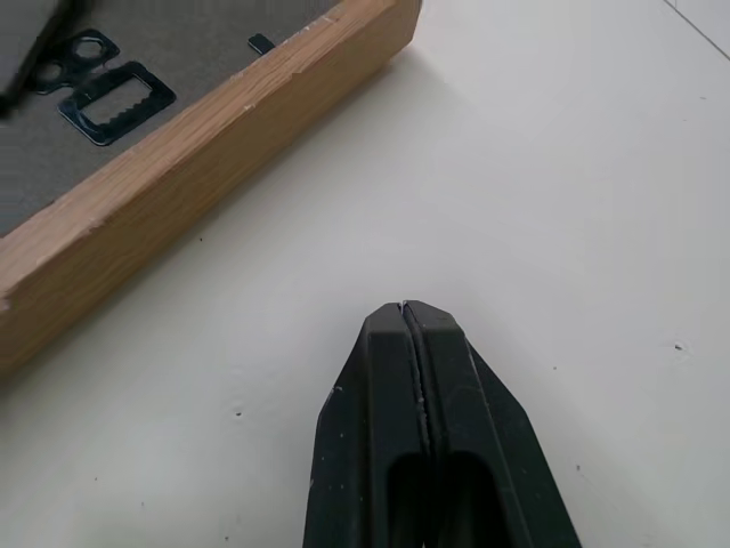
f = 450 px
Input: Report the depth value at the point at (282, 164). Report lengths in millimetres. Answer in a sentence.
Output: Seen from the camera, the point at (282, 164) lies at a depth of 122 millimetres.
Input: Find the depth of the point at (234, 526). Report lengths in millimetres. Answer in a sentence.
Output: Looking through the camera, the point at (234, 526) is about 88 millimetres away.
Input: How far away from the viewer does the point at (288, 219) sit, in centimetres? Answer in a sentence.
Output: The distance from the camera to the point at (288, 219) is 11.6 centimetres.
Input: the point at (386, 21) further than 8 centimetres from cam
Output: Yes.
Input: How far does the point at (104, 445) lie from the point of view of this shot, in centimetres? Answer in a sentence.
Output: Looking through the camera, the point at (104, 445) is about 8.9 centimetres away.
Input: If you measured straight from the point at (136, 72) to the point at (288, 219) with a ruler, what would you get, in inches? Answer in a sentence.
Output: Measured point to point, the point at (136, 72) and the point at (288, 219) are 2.2 inches apart.
